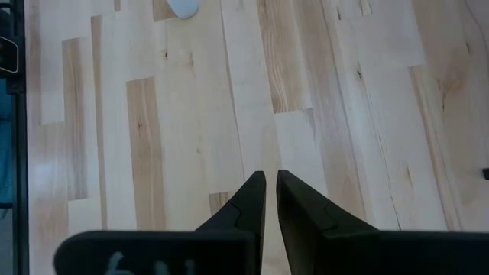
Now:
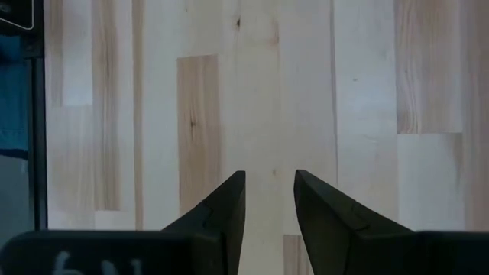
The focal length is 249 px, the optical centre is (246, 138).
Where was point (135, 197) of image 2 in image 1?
[100, 185]
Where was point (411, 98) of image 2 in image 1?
[279, 90]
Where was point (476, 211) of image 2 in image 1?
[328, 155]
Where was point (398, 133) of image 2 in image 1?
[274, 113]
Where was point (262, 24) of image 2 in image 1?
[181, 54]
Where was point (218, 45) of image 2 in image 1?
[154, 70]
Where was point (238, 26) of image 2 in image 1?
[166, 57]
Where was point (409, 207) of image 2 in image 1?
[288, 160]
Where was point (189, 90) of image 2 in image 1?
[136, 102]
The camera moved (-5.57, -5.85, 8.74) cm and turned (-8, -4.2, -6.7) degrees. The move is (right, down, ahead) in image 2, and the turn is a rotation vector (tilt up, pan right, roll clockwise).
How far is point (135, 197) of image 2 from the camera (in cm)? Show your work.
In image 1: (100, 185)
Lens distortion: small
With the camera's turn undone = (100, 185) rotated by (8, 4.2, 6.7) degrees = (123, 133)
Shift in y = 133 - 197 = -64 px
Pixels from centre = 133 - 138 = -5 px
Depth = (focal length * move down - pixels from centre * move ahead) / shift = (249 * (-5.85) - (-5) * 8.74) / (-64) = (-1456.65 - (-43.7)) / (-64) = -1412.95 / (-64) = 22.1 cm
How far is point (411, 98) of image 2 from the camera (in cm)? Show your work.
In image 1: (279, 90)
Lens distortion: small
With the camera's turn undone = (279, 90) rotated by (8, 4.2, 6.7) degrees = (307, 57)
Shift in x = 307 - 411 = -104 px
Pixels from centre = 307 - 246 = 61 px
Depth = (focal length * move right - pixels from centre * move ahead) / shift = (249 * (-5.57) - 61 * 8.74) / (-104) = (-1386.93 - 533.14) / (-104) = -1920.07 / (-104) = 18.5 cm
